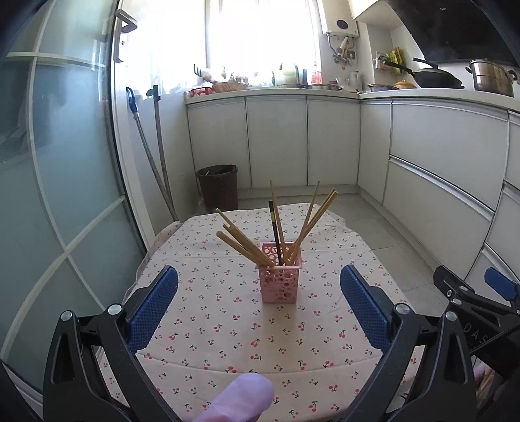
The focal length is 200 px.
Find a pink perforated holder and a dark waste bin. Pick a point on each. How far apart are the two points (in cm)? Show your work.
Pink perforated holder: at (280, 281), depth ≈ 34.2 cm
Dark waste bin: at (218, 187), depth ≈ 114.4 cm
Difference in the image plane ≈ 38.6 cm
Depth difference = 114.4 - 34.2 = 80.2 cm
Straight-line distance = √(difference in the image plane² + depth difference²) = √(38.6² + 80.2²) = 89.0 cm
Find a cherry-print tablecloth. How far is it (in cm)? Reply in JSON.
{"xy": [211, 325], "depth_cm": 32.7}
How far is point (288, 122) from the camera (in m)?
1.239
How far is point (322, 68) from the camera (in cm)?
148.2
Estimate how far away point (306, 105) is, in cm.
118.1
